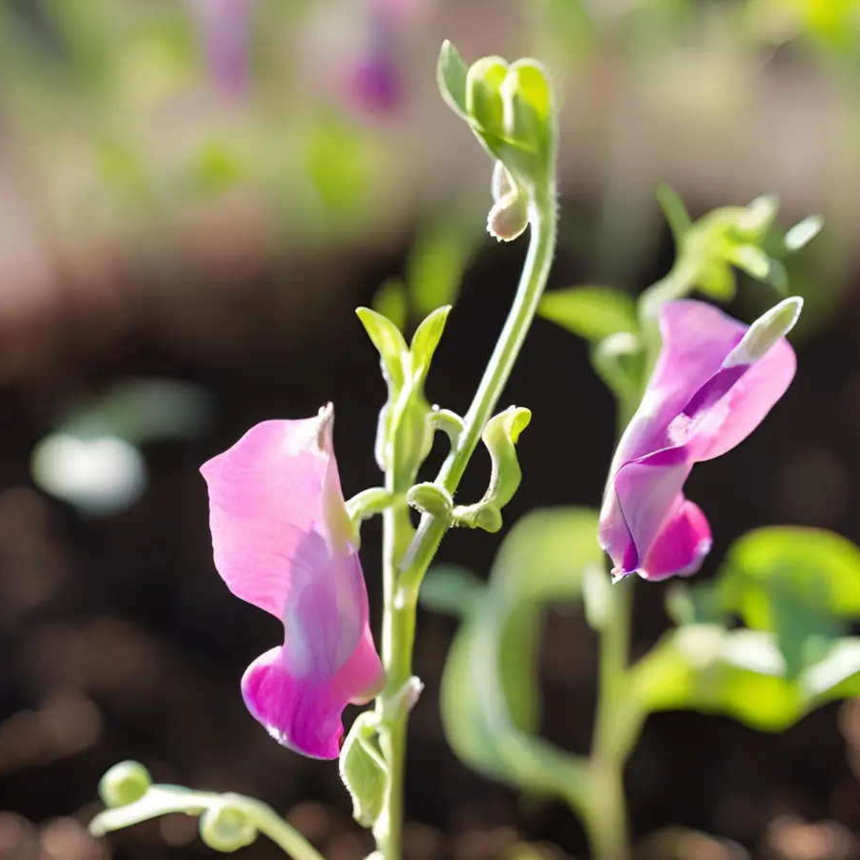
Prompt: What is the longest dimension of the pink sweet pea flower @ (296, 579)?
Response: 3.4 cm

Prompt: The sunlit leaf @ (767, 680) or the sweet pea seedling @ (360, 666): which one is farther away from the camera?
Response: the sunlit leaf

